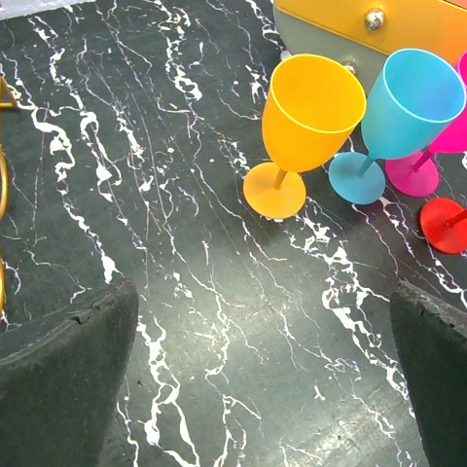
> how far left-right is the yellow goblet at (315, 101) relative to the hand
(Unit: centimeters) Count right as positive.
4.6
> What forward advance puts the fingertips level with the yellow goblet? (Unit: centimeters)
27.4
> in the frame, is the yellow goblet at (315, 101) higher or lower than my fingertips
higher
